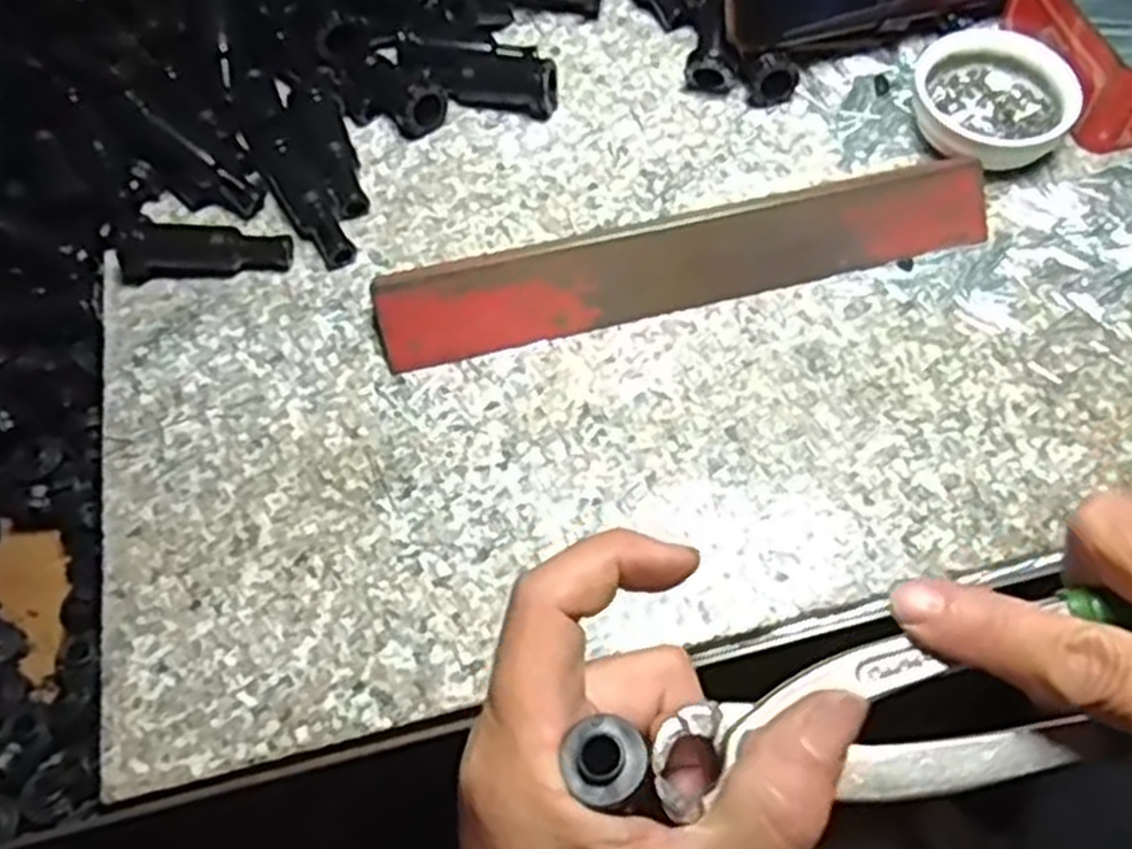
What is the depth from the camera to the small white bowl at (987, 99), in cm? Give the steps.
Edge pixels: (912, 99), (1083, 99)
Actual size across the line of sight ≈ 7.9 cm
Apparent size = 1083 - 912 = 171 px
Focal length ≈ 980 px
Depth = focal length · actual size / apparent size = 980 · 7.9 / 171 = 45.3 cm
